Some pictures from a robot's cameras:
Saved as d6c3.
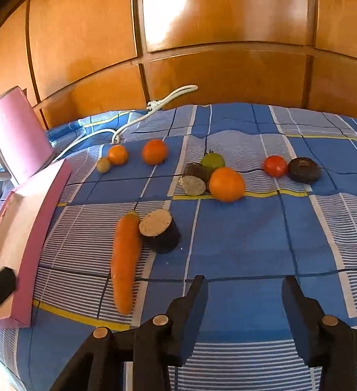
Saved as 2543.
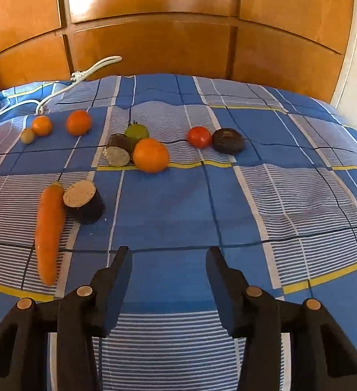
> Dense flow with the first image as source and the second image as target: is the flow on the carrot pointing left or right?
Left
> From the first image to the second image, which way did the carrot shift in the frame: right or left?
Left
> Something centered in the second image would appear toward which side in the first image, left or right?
Right
